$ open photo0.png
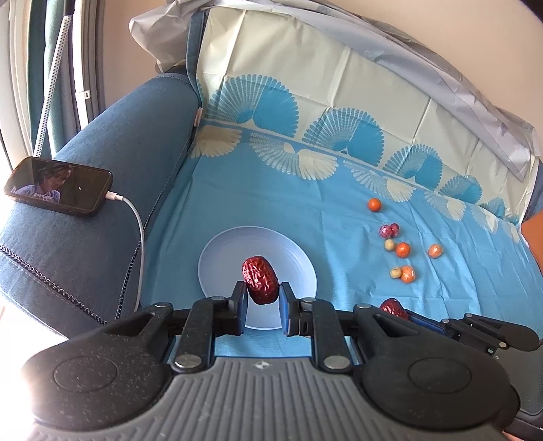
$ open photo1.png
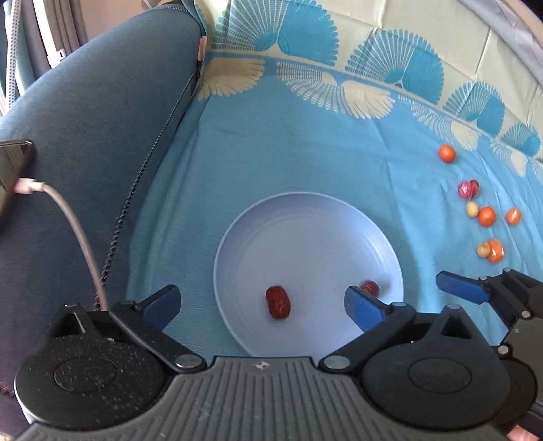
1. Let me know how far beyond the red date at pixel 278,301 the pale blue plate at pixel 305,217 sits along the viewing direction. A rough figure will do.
About 6 cm.
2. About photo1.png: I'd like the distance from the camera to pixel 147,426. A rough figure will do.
About 3 cm.
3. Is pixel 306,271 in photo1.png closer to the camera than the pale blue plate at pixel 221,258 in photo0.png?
Yep.
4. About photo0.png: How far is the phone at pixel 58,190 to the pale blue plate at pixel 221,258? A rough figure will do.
About 28 cm.
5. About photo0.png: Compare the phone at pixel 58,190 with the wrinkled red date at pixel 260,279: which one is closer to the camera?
The wrinkled red date.
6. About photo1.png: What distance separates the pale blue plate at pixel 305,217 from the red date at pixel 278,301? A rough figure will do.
About 10 cm.
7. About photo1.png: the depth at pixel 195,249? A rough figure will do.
About 25 cm.
